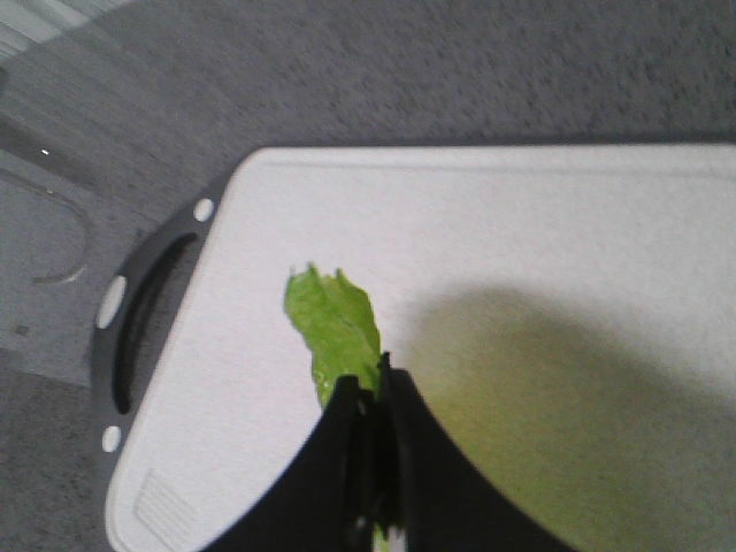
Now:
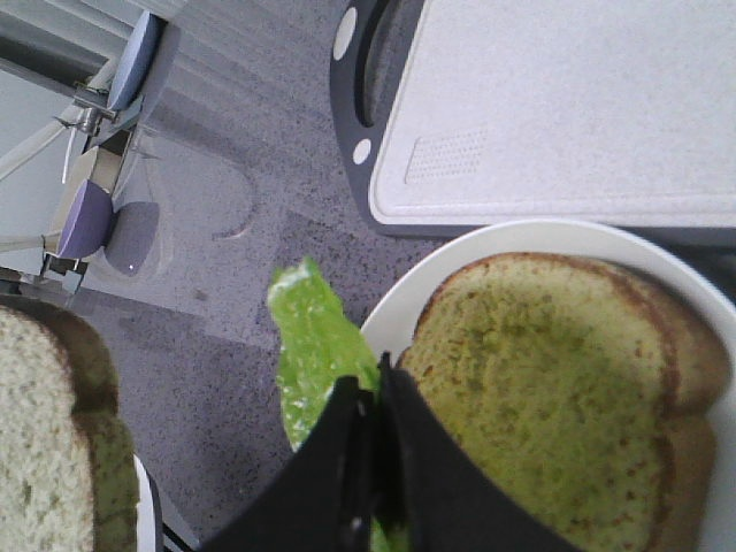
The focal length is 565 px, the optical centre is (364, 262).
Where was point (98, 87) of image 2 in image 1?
out of view
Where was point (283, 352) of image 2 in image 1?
out of view
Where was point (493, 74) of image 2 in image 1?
[211, 448]
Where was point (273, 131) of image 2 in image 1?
[56, 323]
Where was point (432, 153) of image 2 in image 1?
[157, 497]
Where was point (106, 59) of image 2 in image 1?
out of view
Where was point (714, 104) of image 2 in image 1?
out of view
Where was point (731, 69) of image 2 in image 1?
out of view
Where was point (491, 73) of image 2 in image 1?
[210, 444]
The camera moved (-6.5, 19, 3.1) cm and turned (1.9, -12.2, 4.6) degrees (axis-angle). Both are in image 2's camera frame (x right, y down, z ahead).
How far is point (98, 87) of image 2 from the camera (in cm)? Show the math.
Match in image 1: out of view, so can't triangulate
Depth by eye ≈ 130.1 cm
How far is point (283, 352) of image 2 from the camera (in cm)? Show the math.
Match in image 1: out of view, so can't triangulate
Depth by eye ≈ 13.9 cm
